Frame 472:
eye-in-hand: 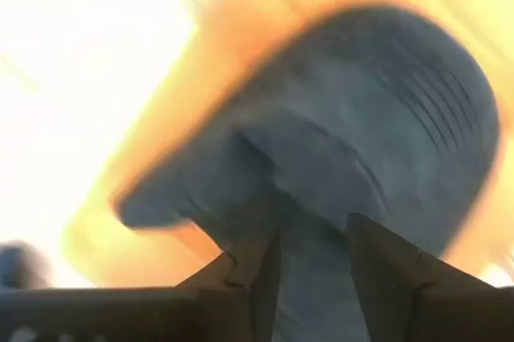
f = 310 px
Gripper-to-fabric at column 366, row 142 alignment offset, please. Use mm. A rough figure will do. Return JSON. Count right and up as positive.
{"right_mm": 30, "up_mm": 15}
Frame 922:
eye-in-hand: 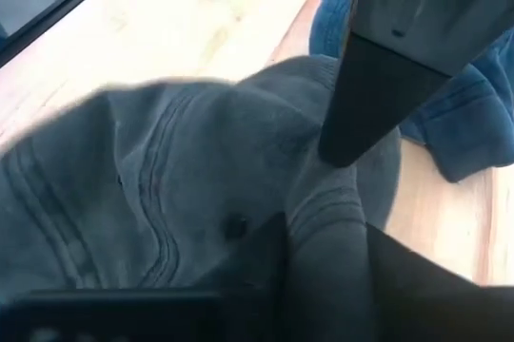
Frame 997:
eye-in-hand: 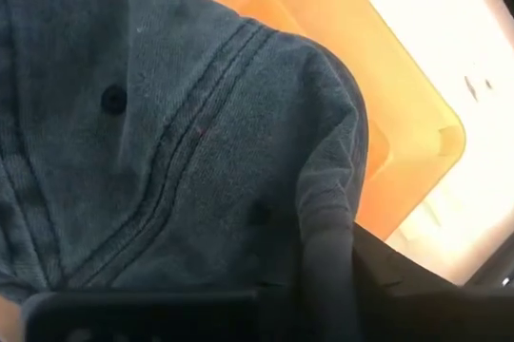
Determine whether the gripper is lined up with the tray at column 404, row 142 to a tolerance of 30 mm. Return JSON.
{"result": false}
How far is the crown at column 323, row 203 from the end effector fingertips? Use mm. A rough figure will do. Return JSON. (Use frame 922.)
{"result_mm": 16}
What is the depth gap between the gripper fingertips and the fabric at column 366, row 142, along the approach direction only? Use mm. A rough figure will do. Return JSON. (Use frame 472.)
{"result_mm": 55}
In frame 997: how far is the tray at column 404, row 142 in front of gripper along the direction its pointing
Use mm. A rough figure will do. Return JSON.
{"result_mm": 119}
